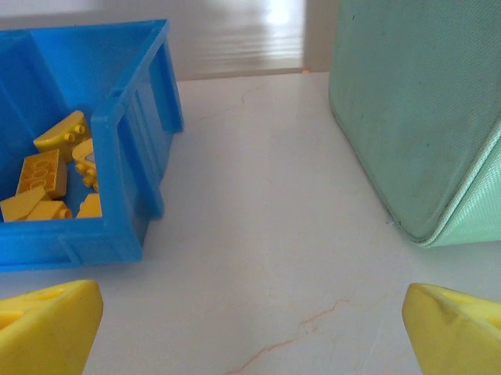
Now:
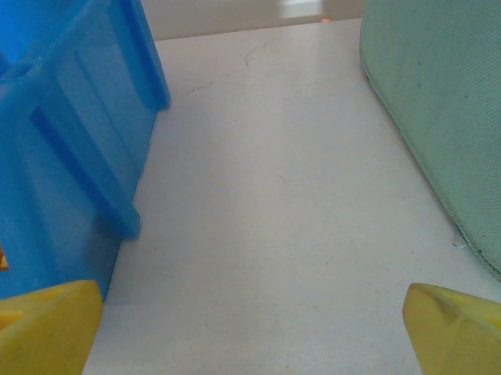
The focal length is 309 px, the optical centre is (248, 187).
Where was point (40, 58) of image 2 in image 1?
[125, 87]
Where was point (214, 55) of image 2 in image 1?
[217, 94]
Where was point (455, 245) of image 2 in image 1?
[387, 223]
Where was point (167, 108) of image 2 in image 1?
[181, 131]
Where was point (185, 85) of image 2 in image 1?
[194, 115]
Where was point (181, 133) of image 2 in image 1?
[192, 149]
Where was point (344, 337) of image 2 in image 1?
[308, 277]
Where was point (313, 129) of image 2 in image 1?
[292, 148]
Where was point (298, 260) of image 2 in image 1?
[279, 232]
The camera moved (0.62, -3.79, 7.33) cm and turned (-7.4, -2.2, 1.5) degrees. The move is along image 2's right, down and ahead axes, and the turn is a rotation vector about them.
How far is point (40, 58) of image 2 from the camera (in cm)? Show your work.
Same point in image 1: (125, 87)
Lens distortion: small
With the camera's turn undone = (125, 87) rotated by (7.4, 2.2, -1.5) degrees = (129, 46)
Parallax in x = 129 - 40 = 89 px
Pixels from centre = 129 - 248 = -119 px
Depth = (focal length · move right - pixels from centre · move ahead) / parallax = (309 · 0.62 - (-119) · 7.33) / 89 = (191.58 - (-872.27)) / 89 = 1063.85 / 89 = 12.0 cm
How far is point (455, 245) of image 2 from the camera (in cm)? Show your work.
Same point in image 1: (387, 223)
Lens distortion: small
With the camera's turn undone = (387, 223) rotated by (7.4, 2.2, -1.5) degrees = (401, 179)
Parallax in y = 179 - 245 = -66 px
Pixels from centre = 179 - 187 = -8 px
Depth = (focal length · move down - pixels from centre · move ahead) / parallax = (309 · (-3.79) - (-8) · 7.33) / (-66) = (-1171.11 - (-58.64)) / (-66) = -1112.47 / (-66) = 16.9 cm
